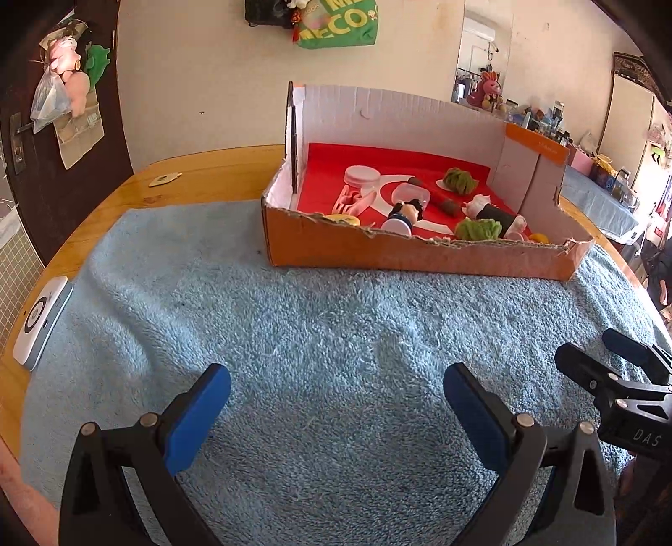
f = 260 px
[request] dist pixel x=227, y=137 to the light blue towel at x=318, y=318? No need to be exact. If something is missing from the image, reply "missing".
[reply] 51 inches
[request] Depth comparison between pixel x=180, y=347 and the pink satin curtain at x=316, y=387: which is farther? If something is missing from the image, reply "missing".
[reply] missing
[request] Is a round wooden table in the frame?
[reply] Yep
